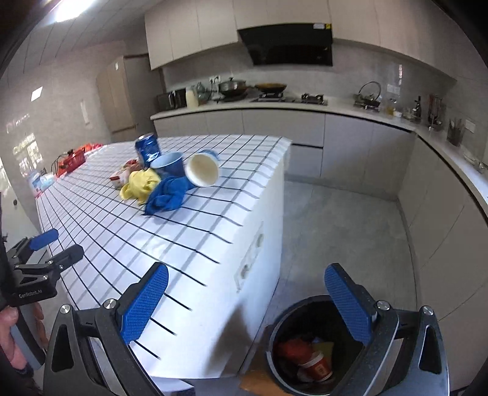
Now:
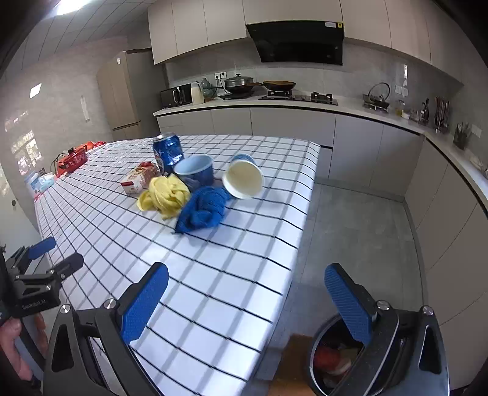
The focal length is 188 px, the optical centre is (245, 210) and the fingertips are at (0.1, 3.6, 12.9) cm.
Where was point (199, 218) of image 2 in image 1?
[160, 200]
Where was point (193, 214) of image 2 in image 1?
[157, 197]
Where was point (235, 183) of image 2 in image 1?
[196, 173]
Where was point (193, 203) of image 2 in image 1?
[159, 189]
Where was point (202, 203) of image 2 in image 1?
[166, 189]
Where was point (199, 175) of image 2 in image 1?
[169, 168]
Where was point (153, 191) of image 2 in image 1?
[132, 182]
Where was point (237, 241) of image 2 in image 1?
[190, 219]
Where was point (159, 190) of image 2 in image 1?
[136, 181]
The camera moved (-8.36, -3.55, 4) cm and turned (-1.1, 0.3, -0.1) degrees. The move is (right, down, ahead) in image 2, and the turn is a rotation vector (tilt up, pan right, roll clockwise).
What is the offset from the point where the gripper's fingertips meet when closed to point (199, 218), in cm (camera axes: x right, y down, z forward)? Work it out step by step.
Match in image 1: (160, 200)
Lens distortion: too large to triangulate
Estimated depth ~ 26.9 cm
Right of the camera = (x - centre x) * depth / focal length = (199 - 245) * 26.9 / 188 = -6.6 cm
Down from the camera = (y - centre y) * depth / focal length = (218 - 210) * 26.9 / 188 = 1.1 cm
Offset = (right, down, depth) - fingertips = (-6.6, 1.1, 26.9) - (0.1, 3.6, 12.9) = (-6.7, -2.5, 14.0) cm
Between the fingers? no
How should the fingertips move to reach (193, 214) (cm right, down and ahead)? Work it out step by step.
Match in image 1: (157, 197)
Lens distortion: too large to triangulate
Estimated depth ~ 27.3 cm
Right of the camera ~ -7.8 cm
Down from the camera ~ 0.6 cm
Offset = (right, down, depth) - fingertips = (-7.8, 0.6, 27.3) - (0.1, 3.6, 12.9) = (-7.9, -3.0, 14.4) cm
Between the fingers? no
